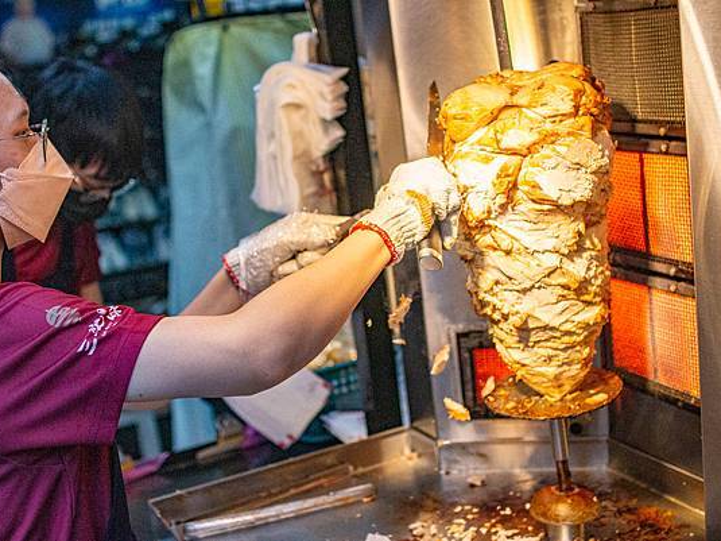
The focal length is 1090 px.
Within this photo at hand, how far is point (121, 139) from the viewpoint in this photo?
3.67 m

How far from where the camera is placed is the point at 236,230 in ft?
12.8

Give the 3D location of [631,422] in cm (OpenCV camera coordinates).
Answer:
(77, 43, 311)

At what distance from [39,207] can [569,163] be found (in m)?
1.15

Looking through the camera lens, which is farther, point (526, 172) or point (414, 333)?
point (414, 333)

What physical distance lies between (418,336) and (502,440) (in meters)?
0.41

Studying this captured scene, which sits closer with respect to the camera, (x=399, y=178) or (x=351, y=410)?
(x=399, y=178)

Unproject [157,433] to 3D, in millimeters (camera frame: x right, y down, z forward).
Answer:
(-736, 590, 3943)

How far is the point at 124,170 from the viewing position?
146 inches

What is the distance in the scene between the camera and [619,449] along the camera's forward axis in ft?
10.4

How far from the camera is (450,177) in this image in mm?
2482

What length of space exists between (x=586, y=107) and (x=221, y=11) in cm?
181

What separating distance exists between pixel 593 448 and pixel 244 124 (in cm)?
164

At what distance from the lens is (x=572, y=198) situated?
2416mm

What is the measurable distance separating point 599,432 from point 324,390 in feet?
3.68

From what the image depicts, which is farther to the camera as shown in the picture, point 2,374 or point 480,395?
point 480,395

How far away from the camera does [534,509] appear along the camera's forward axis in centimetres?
281

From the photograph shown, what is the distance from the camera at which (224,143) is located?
12.6ft

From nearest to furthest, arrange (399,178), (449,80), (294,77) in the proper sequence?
(399,178), (449,80), (294,77)

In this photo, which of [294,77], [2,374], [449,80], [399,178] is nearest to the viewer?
[2,374]

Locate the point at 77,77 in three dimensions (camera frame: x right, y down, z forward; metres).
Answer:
(-0.93, -0.63, 3.56)

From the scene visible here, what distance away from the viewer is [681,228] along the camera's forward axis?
2.73 meters

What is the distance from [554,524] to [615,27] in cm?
127
